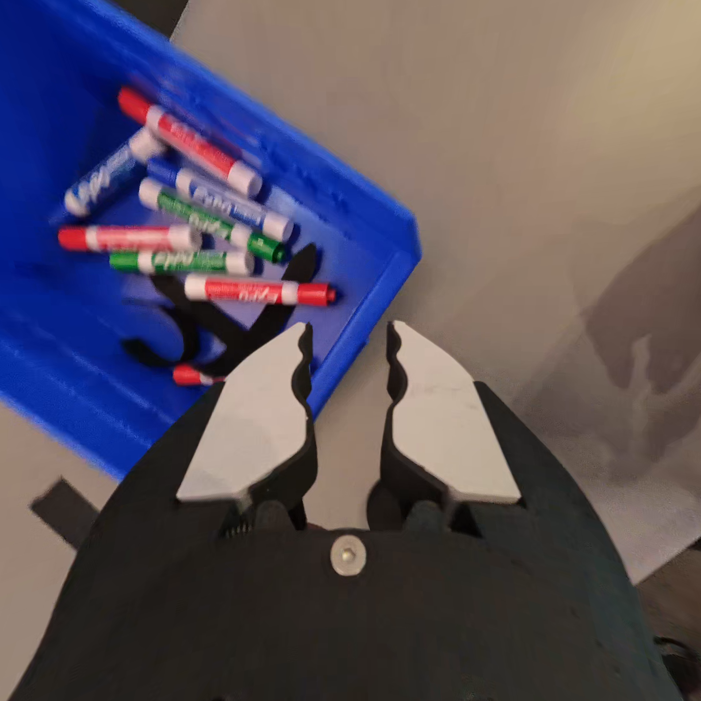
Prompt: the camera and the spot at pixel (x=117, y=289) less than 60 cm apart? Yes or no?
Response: yes

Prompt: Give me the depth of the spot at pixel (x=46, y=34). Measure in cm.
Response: approximately 18.9 cm

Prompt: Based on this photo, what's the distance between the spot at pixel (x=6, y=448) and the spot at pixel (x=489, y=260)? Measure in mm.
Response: approximately 594 mm

